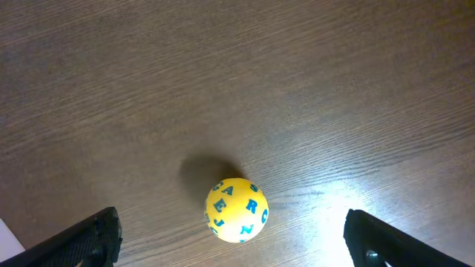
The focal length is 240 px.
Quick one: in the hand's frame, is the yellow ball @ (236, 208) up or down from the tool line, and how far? down 8.8 cm
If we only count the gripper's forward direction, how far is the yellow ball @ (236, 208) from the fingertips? 10.5 cm
